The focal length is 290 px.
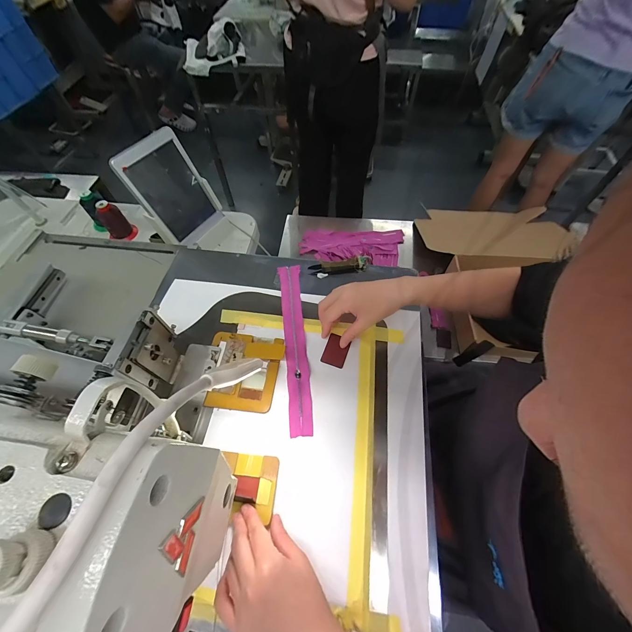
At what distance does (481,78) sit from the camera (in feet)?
5.701

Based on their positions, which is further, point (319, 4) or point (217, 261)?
point (319, 4)

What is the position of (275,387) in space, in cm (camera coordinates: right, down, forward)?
(-5.8, 10.3, 41.3)

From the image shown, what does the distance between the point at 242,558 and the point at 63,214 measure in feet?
3.235

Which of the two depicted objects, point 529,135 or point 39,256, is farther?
point 529,135

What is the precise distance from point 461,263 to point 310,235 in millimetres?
458

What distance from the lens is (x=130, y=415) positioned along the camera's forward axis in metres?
0.354

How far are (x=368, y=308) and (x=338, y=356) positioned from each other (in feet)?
0.286

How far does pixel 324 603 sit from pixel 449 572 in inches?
10.17

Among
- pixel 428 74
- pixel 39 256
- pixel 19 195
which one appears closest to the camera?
pixel 39 256

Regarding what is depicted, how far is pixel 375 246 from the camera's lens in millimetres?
891

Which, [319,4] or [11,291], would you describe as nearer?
[11,291]

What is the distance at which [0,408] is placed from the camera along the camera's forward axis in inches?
6.22

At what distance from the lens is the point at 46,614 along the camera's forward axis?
0.349ft

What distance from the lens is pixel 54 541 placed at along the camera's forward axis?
117mm

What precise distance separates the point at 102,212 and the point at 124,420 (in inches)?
23.40

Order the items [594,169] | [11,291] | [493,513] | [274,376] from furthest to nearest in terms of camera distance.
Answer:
[594,169]
[11,291]
[274,376]
[493,513]

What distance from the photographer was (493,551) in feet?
0.958

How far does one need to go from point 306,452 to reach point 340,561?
11.7 cm

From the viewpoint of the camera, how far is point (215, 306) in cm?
48.6

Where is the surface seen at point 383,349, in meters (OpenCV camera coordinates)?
(0.105, 0.052, 0.444)

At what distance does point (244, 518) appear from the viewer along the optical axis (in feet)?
1.022

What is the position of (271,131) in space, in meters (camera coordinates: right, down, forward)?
(-0.348, -1.451, 2.255)
